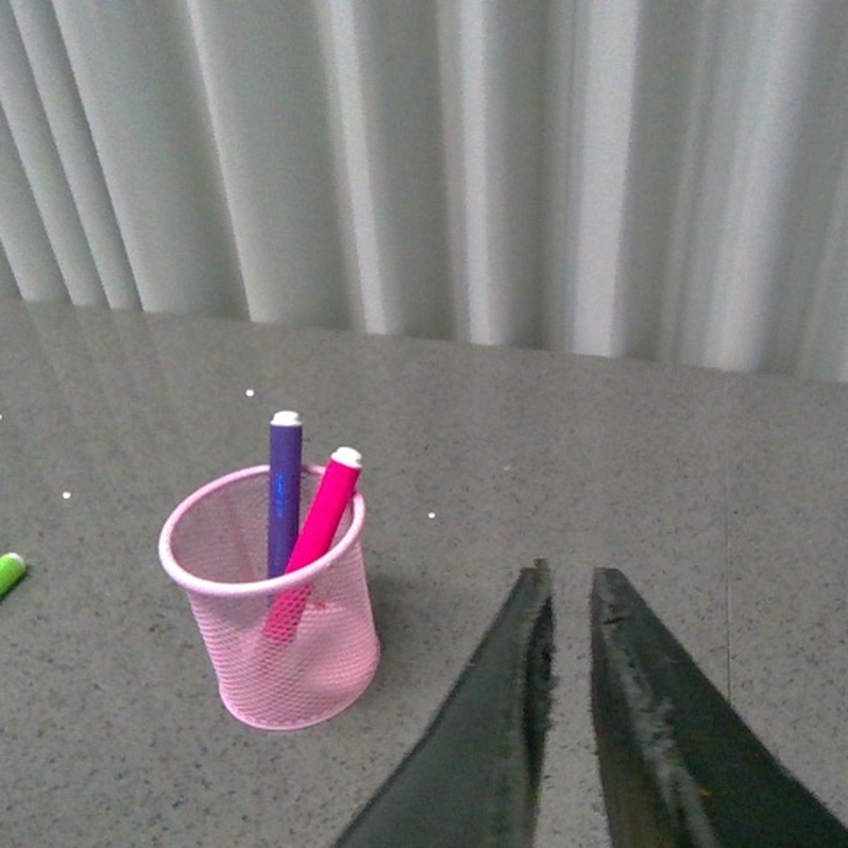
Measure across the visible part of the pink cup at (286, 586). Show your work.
Real size: about 12.4 cm
Edge pixels: (236, 473), (341, 710)
Size in the image = sqrt((341 - 236)^2 + (710 - 473)^2) = 259 px
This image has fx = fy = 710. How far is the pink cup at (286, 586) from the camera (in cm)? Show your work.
Depth = focal length * real size / size in the image = 710 * 12.4 / 259 = 34.0 cm
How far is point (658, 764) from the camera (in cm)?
7.1
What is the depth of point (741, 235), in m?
0.606
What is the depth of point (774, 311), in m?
0.633
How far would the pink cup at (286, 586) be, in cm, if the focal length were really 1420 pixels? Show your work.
Depth = focal length * real size / size in the image = 1420 * 12.4 / 259 = 68.0 cm
